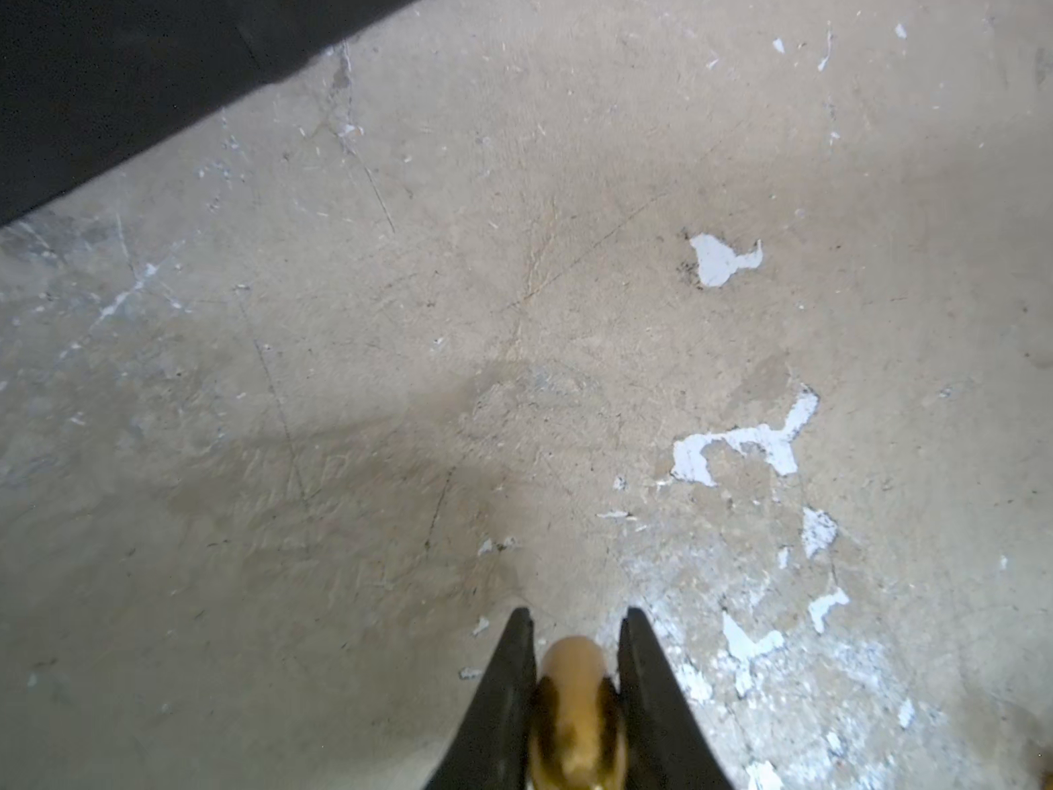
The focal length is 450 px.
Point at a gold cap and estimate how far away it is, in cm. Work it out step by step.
Location: (572, 703)
Endpoints: (534, 713), (620, 713)
Size in pixels = 620 - 534 = 86 px
True size ≈ 1.4 cm
Depth = focal length · true size / size in pixels = 450 · 1.4 / 86 = 7.3 cm
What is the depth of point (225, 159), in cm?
15.3
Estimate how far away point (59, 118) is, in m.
0.125
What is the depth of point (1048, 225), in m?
0.209
